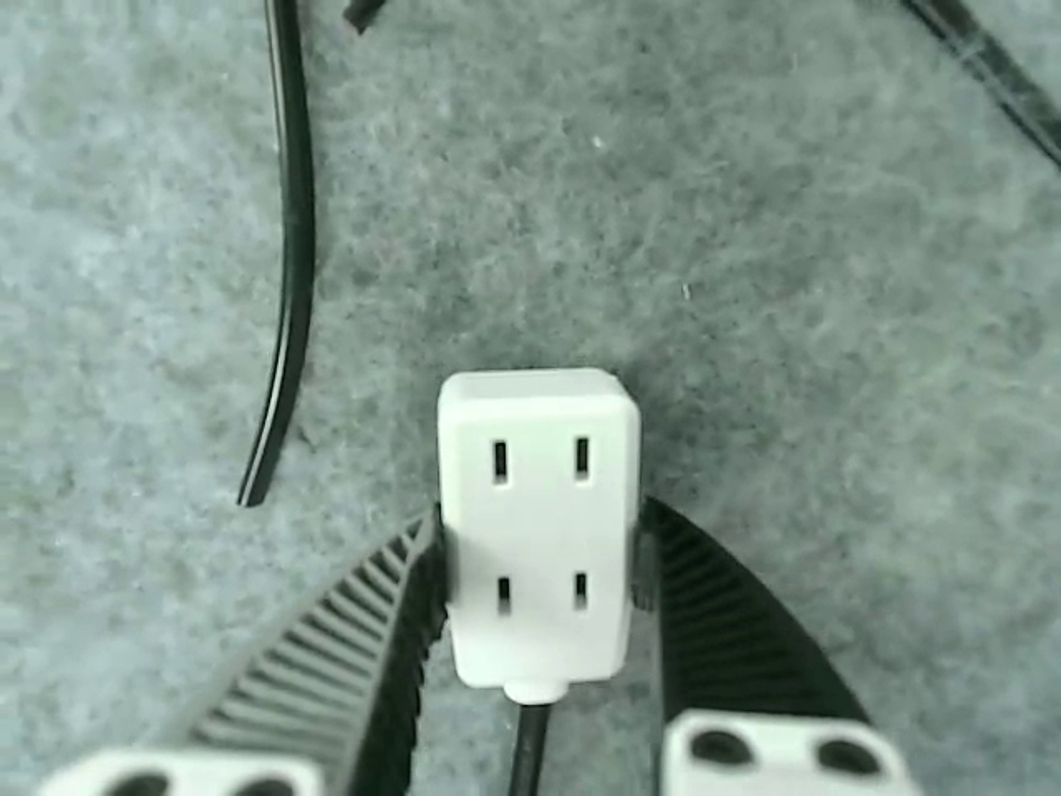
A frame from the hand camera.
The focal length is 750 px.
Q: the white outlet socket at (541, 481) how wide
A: 0.026 metres
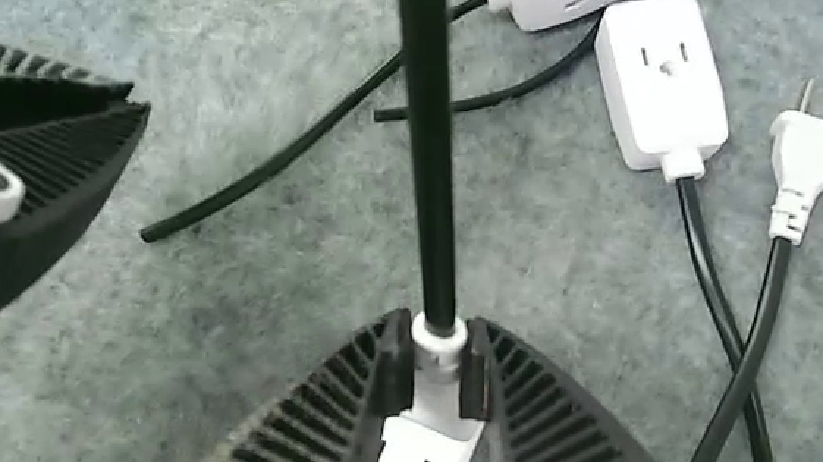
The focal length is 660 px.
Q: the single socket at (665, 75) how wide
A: 0.033 metres
